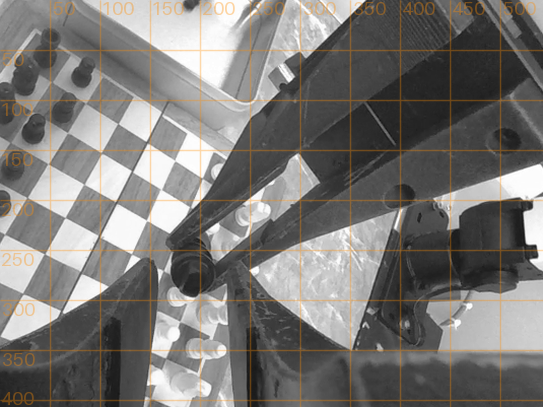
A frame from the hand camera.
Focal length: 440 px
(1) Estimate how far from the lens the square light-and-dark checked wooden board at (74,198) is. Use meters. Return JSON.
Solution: {"answer_m": 0.314}
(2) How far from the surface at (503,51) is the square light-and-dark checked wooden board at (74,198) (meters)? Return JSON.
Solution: {"answer_m": 0.282}
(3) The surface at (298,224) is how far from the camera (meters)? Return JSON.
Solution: {"answer_m": 0.158}
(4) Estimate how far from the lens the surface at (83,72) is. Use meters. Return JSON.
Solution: {"answer_m": 0.323}
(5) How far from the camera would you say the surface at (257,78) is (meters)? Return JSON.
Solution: {"answer_m": 0.424}
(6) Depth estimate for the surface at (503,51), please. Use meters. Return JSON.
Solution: {"answer_m": 0.131}
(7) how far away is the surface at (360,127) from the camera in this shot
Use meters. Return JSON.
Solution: {"answer_m": 0.173}
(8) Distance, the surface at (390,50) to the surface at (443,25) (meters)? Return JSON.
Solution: {"answer_m": 0.015}
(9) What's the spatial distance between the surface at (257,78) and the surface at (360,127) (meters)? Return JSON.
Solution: {"answer_m": 0.271}
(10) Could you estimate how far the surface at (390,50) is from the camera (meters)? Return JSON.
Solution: {"answer_m": 0.133}
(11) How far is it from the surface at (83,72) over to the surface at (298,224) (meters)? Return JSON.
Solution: {"answer_m": 0.251}
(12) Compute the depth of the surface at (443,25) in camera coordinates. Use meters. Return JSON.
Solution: {"answer_m": 0.124}
